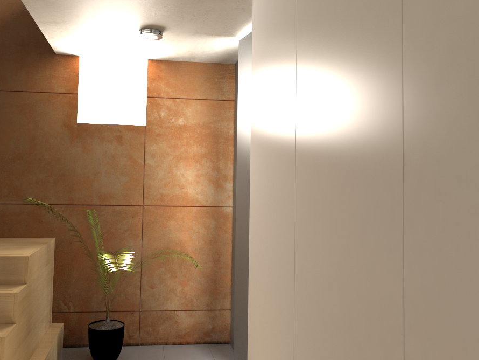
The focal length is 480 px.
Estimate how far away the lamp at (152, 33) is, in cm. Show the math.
Edges: (140, 33), (162, 35)
Real size ≈ 16.5 cm
Size in the image = √((162 − 140)² + (35 − 33)²) = 22 px
Depth = focal length × real size / size in the image = 480 × 16.5 / 22 = 360.0 cm
